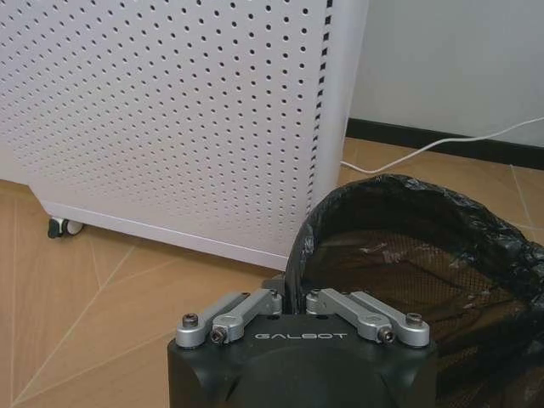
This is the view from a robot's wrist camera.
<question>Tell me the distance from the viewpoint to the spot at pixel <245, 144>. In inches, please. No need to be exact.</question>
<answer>16 inches.</answer>
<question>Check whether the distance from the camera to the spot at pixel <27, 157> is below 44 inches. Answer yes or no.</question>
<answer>Yes.</answer>
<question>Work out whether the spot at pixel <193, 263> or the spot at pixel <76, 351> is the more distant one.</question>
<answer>The spot at pixel <193, 263>.</answer>
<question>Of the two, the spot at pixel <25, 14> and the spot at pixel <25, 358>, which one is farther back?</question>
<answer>The spot at pixel <25, 358>.</answer>
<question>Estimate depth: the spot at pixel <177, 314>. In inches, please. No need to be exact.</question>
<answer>23 inches.</answer>
